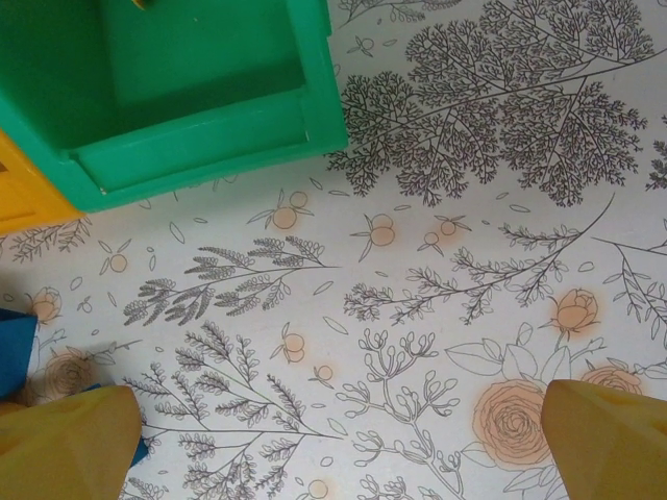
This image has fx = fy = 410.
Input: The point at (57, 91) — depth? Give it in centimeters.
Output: 16.2 centimeters.
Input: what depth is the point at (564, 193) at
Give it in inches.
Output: 7.2 inches.
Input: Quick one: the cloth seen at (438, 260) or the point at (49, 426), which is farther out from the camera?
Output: The cloth seen at (438, 260).
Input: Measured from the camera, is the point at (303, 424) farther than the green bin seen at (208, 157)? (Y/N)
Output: Y.
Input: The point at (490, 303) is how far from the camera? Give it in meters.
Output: 0.185 meters.
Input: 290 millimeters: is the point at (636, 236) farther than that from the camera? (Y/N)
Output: N.
